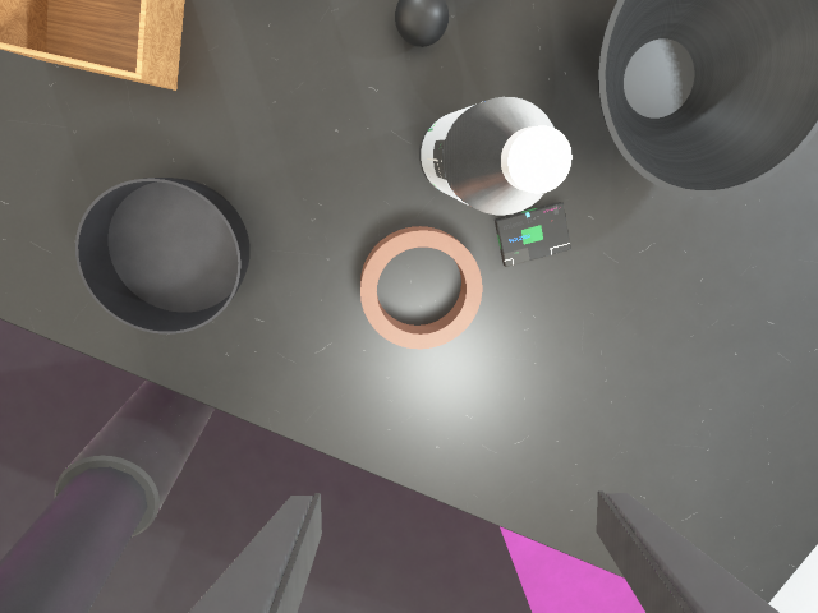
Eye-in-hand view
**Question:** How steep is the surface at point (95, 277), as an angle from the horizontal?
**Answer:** 88°

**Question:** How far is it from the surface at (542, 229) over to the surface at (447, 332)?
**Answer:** 120 millimeters

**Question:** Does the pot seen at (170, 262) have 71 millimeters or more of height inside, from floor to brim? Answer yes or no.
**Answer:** No

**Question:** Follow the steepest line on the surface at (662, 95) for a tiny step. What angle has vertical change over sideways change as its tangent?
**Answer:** 0°

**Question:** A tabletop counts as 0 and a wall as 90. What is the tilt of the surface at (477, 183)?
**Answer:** 65°

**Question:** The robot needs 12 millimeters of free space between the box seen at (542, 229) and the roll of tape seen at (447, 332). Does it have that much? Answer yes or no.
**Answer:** Yes

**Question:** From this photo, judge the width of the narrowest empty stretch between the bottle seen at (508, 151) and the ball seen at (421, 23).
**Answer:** 51 millimeters

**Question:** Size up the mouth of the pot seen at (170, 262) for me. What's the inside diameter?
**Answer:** 113 millimeters

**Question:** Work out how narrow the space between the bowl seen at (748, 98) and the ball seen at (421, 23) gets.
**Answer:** 110 millimeters

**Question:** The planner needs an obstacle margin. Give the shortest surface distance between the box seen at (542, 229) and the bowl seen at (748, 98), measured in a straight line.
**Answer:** 68 millimeters

